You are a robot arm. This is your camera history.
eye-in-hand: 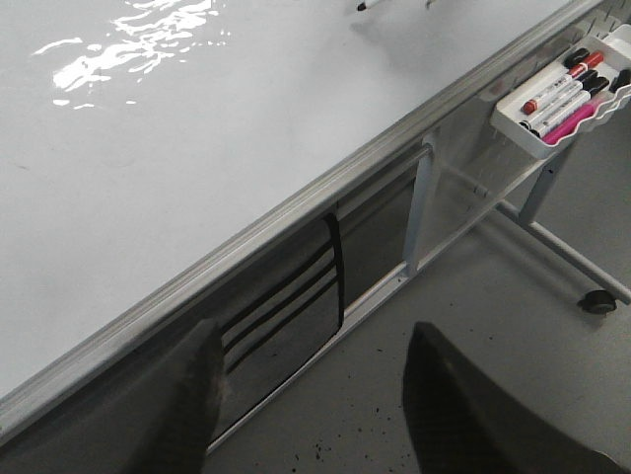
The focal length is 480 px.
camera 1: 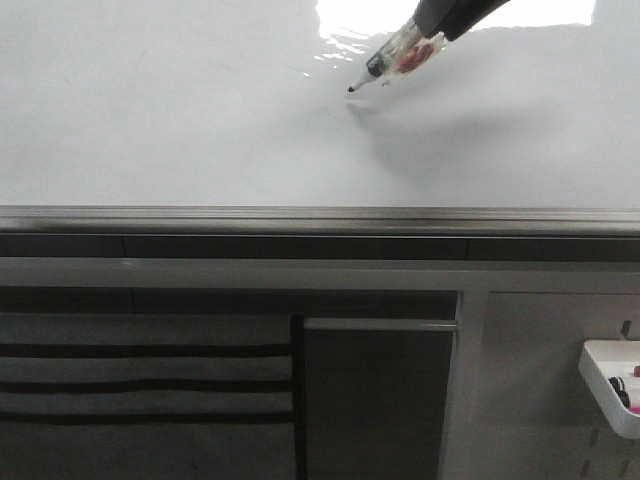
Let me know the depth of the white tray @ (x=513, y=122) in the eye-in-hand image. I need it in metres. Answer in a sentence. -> From where the picture was taken, the white tray @ (x=513, y=122) in the eye-in-hand image is about 0.562 m away.
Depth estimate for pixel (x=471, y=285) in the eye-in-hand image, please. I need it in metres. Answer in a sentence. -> The range from the camera to pixel (x=471, y=285) in the eye-in-hand image is 1.203 m.
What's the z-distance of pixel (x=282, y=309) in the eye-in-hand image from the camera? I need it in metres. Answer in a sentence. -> The distance from the camera to pixel (x=282, y=309) in the eye-in-hand image comes out to 0.508 m.
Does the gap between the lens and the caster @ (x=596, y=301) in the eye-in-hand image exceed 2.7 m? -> nope
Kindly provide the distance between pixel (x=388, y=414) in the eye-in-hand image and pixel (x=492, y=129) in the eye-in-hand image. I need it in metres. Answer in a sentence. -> Pixel (x=492, y=129) in the eye-in-hand image lies at a distance from pixel (x=388, y=414) in the eye-in-hand image of about 0.681 m.
